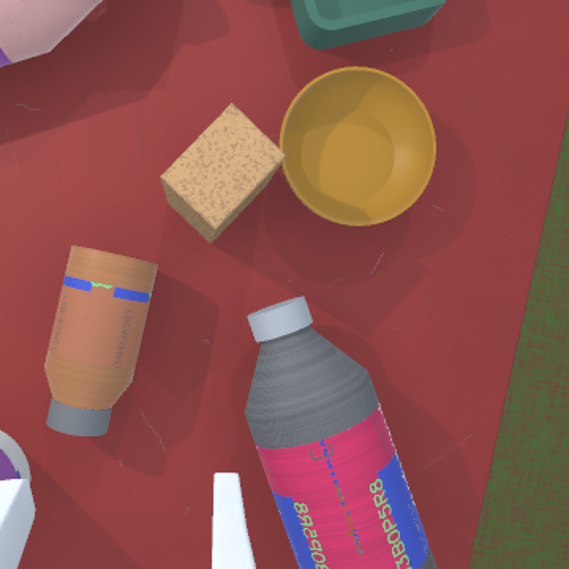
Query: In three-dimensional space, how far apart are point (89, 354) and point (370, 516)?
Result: about 146mm
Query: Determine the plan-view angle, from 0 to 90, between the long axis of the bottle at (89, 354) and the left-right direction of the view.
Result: about 78 deg
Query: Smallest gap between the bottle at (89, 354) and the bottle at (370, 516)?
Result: about 50mm
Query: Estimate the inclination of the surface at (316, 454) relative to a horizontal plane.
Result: about 15 deg
